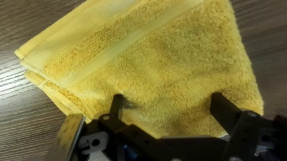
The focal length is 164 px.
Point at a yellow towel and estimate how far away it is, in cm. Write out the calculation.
Pixel: (155, 58)
Endpoints: (26, 68), (251, 68)
Size in the image = 251 - 26 = 225 px
Actual size ≈ 20.3 cm
Distance = focal length × actual size / size in the image = 164 × 20.3 / 225 = 14.8 cm
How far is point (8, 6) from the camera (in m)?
0.134
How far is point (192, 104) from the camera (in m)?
0.163
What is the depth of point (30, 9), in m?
0.135
